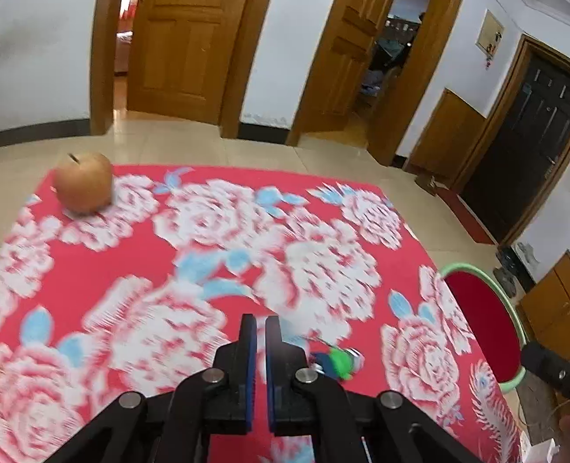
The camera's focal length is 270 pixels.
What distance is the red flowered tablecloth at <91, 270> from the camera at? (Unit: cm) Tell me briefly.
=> From the viewpoint of this photo, the red flowered tablecloth at <91, 270> is 19.6 centimetres away.
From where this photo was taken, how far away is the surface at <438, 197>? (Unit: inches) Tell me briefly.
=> Along the camera's viewing axis, the surface at <438, 197> is 84.7 inches out.
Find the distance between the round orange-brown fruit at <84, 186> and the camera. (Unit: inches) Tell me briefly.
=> The camera sees the round orange-brown fruit at <84, 186> at a depth of 8.3 inches.
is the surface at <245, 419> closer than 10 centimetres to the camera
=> Yes.
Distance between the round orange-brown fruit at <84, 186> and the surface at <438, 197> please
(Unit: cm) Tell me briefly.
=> Straight-line distance, the round orange-brown fruit at <84, 186> to the surface at <438, 197>: 251.4 centimetres.
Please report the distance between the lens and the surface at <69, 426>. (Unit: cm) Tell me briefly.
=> The surface at <69, 426> appears at a camera distance of 9.9 centimetres.
